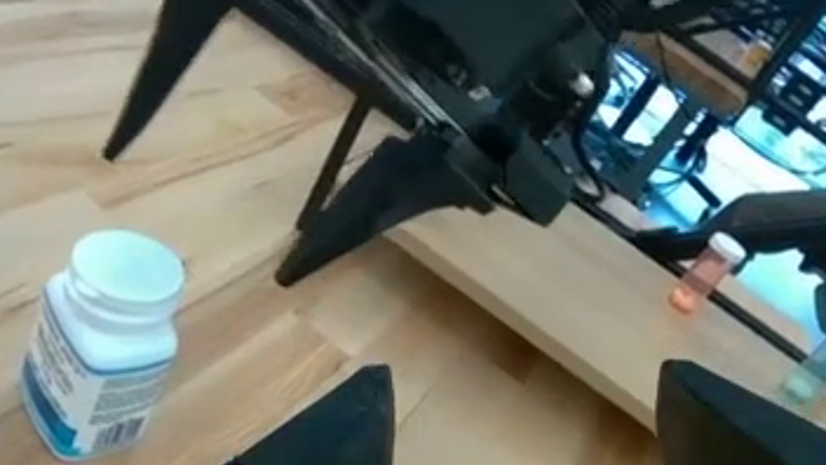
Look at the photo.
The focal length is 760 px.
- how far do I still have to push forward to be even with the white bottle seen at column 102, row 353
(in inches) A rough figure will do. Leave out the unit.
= 6
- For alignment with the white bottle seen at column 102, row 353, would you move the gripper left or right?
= left
